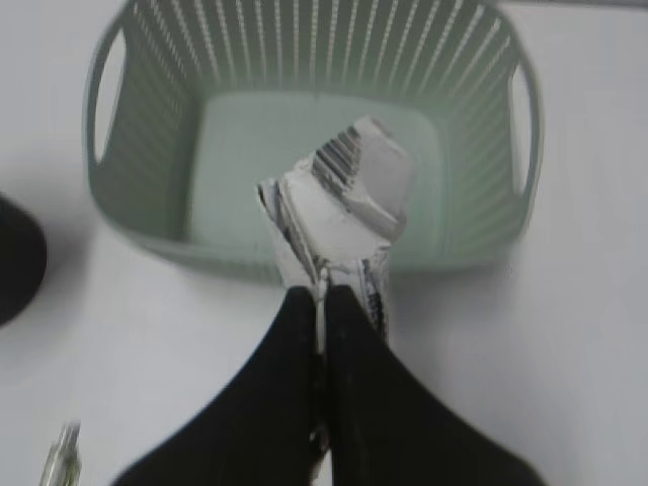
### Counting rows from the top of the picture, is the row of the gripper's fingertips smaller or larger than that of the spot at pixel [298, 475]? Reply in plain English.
The row number is smaller for the gripper's fingertips.

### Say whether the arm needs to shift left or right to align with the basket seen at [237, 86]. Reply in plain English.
To reach the basket seen at [237, 86], the hand has to go left.

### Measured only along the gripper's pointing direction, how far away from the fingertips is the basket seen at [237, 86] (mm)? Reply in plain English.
Looking down the gripper's axis, the fingertips are behind the basket seen at [237, 86] by 235 mm.

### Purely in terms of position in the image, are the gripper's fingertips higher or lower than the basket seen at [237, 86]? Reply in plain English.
The gripper's fingertips are lower in the image.

